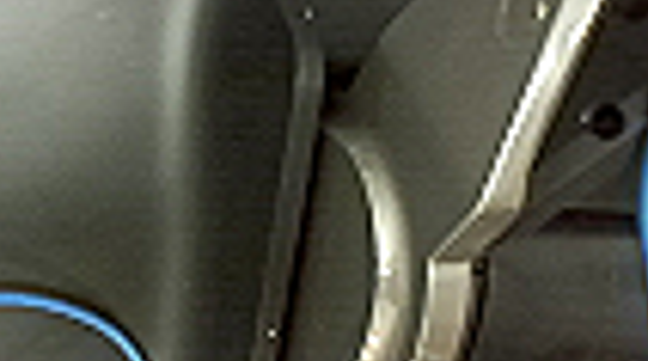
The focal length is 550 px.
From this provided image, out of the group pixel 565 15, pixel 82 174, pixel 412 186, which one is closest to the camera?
pixel 565 15

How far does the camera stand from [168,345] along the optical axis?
0.229 m

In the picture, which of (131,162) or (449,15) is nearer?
(449,15)

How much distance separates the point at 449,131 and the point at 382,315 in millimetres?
61

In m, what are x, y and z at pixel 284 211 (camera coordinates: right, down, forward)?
(-0.015, 0.011, 0.203)

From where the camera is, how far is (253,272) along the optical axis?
0.691 feet

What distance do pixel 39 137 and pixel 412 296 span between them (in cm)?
14.5

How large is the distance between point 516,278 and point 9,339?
187mm

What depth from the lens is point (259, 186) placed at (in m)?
0.207

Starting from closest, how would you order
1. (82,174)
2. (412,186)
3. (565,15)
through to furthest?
(565,15) → (412,186) → (82,174)

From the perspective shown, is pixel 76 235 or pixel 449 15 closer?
pixel 449 15

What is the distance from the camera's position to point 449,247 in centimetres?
16.5

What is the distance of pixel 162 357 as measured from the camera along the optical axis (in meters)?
0.230

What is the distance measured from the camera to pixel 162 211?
22.2 cm

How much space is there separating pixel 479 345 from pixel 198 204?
12.0 cm

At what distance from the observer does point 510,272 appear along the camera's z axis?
18.1 cm

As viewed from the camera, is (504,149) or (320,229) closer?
(504,149)

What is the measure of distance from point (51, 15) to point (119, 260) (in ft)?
0.310

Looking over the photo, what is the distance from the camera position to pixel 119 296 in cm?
21.8

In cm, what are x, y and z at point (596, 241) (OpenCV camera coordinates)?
(9.7, 2.2, 20.1)

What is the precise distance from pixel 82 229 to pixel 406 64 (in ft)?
0.445

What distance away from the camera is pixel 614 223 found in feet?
0.674

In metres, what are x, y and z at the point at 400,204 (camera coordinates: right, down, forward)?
(0.024, 0.008, 0.176)
